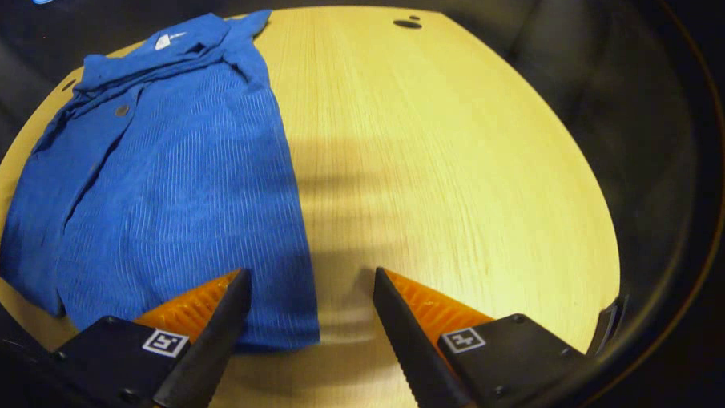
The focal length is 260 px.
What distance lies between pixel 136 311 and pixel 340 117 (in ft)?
0.810

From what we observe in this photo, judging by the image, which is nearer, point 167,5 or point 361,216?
point 361,216

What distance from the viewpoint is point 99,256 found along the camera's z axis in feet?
0.370

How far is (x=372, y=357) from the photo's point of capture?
0.432 ft

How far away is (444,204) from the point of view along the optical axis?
0.187 metres

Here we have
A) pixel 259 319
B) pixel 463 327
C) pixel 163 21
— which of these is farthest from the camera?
pixel 163 21

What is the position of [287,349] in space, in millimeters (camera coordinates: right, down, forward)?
(-38, 100, 126)

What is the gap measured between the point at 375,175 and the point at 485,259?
4.35 inches

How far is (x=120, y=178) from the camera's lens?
152 millimetres

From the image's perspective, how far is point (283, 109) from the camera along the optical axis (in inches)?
8.75

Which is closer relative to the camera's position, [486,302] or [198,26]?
[486,302]

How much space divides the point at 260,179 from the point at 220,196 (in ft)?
0.108

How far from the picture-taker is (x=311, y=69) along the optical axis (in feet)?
0.854

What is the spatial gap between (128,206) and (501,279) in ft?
0.960

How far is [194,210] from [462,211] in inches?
7.78

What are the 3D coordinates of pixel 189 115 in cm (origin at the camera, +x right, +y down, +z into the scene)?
(-16.9, -9.9, 19.7)

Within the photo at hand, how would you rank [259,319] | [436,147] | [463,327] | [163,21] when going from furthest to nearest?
[163,21] > [436,147] > [259,319] > [463,327]

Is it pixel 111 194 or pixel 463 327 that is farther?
pixel 111 194

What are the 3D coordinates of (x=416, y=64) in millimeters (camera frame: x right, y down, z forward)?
(82, -203, 288)

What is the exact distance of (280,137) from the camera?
19.4 cm

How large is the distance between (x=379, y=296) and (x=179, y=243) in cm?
13.5

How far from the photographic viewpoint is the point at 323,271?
0.155 m

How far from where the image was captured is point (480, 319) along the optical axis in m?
0.096
